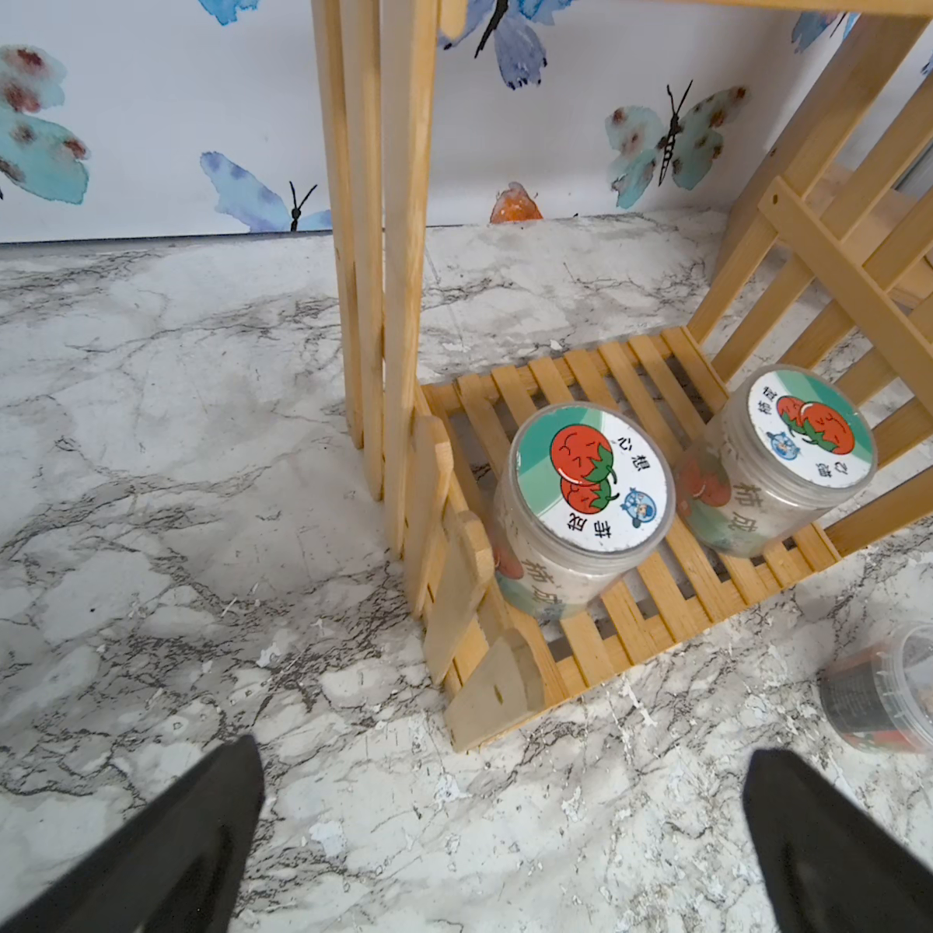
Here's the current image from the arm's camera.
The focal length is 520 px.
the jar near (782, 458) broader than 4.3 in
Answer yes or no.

No

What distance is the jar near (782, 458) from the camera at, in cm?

About 27.6 cm from the camera.

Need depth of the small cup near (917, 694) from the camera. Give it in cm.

Depth: 28.8 cm.

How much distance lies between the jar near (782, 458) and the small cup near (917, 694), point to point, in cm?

Close to 14.6 cm.

